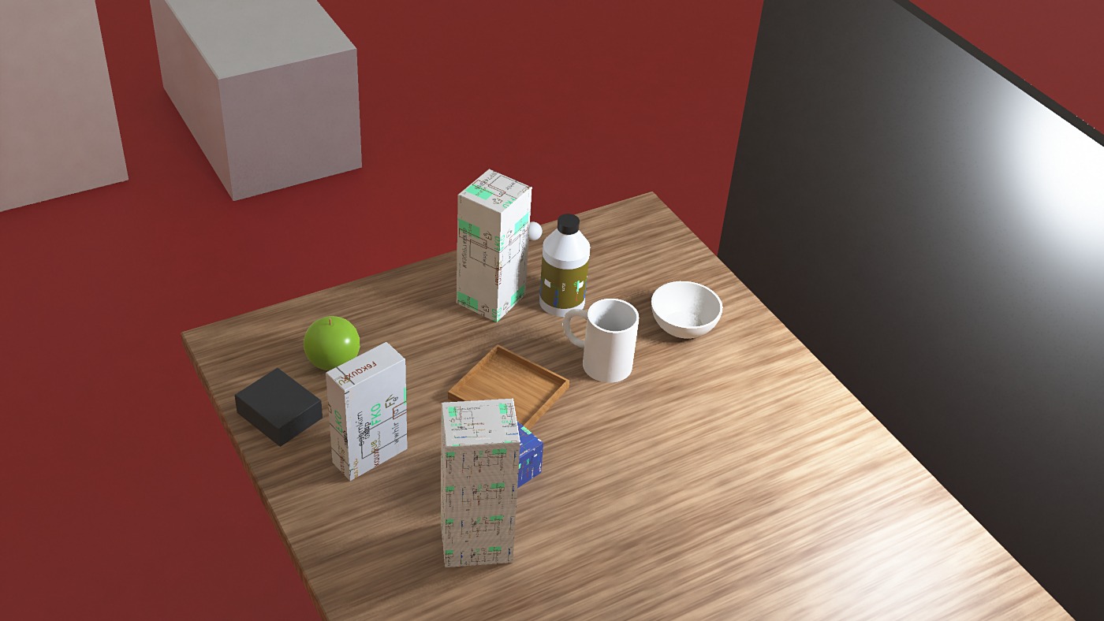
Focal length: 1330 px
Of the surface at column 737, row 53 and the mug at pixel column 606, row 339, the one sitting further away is the surface at column 737, row 53.
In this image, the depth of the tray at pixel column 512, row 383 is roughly 1.77 m.
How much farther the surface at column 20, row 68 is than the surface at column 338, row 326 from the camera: 1.43 m.
